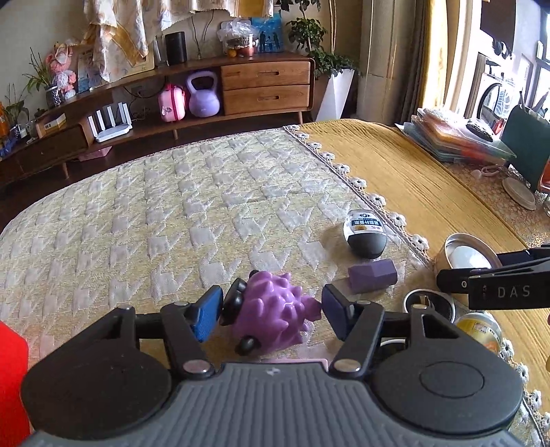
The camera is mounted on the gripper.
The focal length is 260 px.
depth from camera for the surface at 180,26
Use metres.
1.116 metres

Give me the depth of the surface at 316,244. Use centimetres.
22.6 centimetres

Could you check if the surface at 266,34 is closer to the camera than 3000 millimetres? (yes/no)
yes

